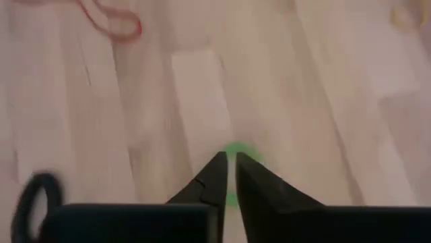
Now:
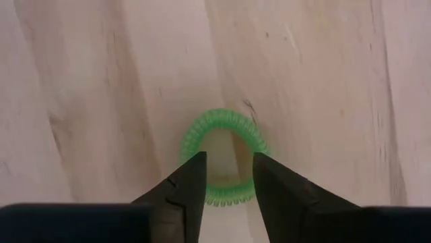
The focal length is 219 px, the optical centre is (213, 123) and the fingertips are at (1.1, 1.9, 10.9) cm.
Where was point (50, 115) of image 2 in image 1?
[128, 145]
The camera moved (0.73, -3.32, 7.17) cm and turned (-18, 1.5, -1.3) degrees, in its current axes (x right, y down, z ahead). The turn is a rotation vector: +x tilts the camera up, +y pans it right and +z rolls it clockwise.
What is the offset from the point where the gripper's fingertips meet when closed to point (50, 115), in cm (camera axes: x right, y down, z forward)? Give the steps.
Same point in image 1: (128, 145)
Lens distortion: small
Corrected for the turn = (128, 145) rotated by (18, -1.5, 1.3) degrees = (120, 73)
Parallax in x = 120 - 50 = 70 px
Pixels from centre = 120 - 213 = -93 px
Depth = (focal length * move right - pixels from centre * move ahead) / parallax = (219 * 0.73 - (-93) * 7.17) / 70 = (159.87 - (-666.81)) / 70 = 826.68 / 70 = 11.8 cm
Right of the camera = (x - centre x) * depth / focal length = (50 - 213) * 11.8 / 219 = -8.8 cm
Down from the camera = (y - centre y) * depth / focal length = (115 - 123) * 11.8 / 219 = -0.4 cm
Offset = (right, down, depth) - fingertips = (-8.8, -0.4, 11.8) - (1.1, 1.9, 10.9) = (-9.9, -2.3, 0.9) cm
Would the fingertips close on that exact spot? no
